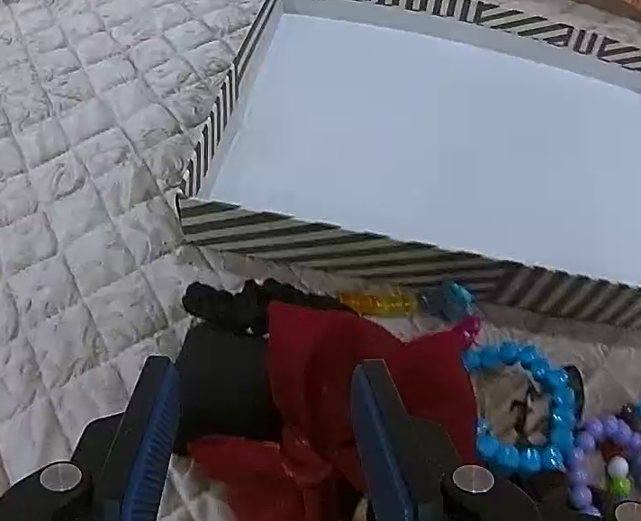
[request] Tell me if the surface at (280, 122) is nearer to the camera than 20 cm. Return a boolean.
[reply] false
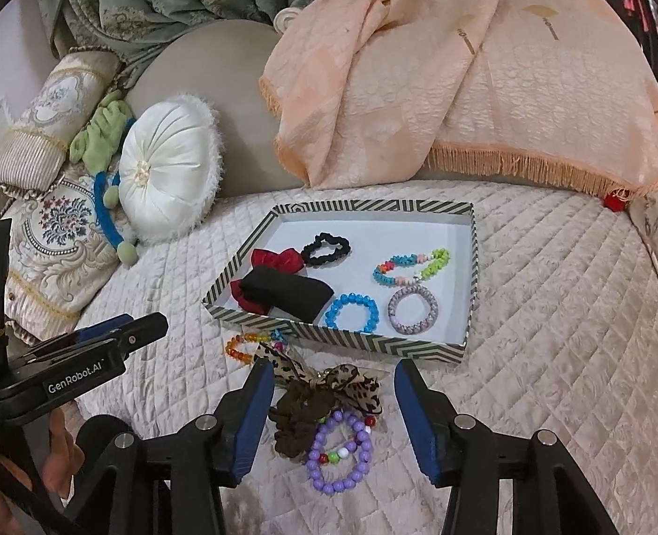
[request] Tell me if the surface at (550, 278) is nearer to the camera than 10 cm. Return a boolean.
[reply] false
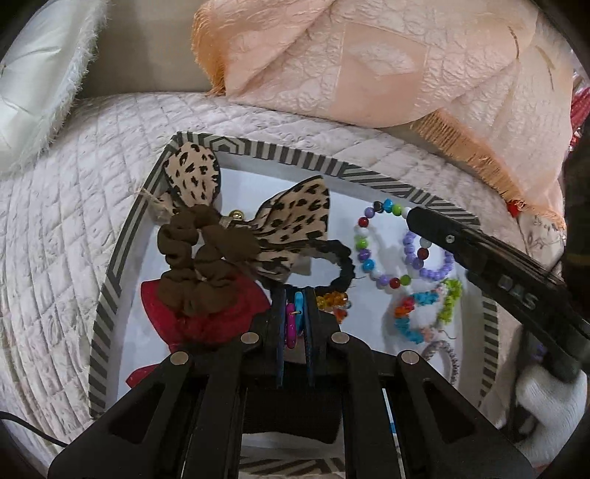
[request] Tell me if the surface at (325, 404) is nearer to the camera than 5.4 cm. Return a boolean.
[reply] false
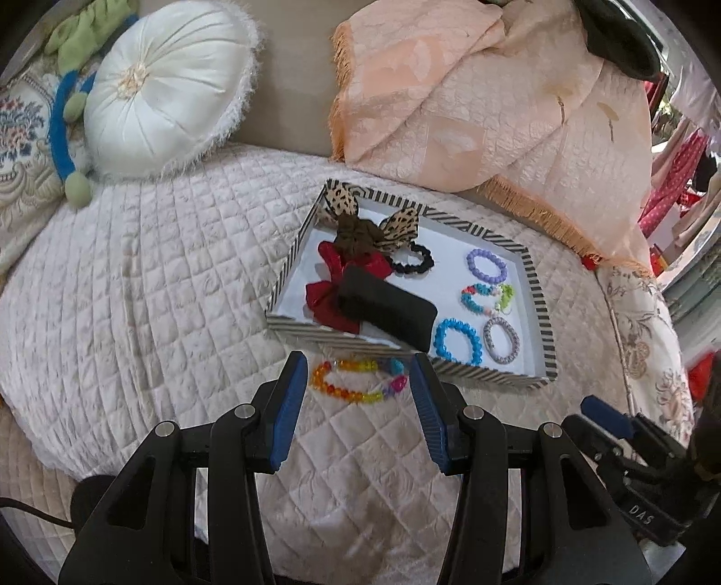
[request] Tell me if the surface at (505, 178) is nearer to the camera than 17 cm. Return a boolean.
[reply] false
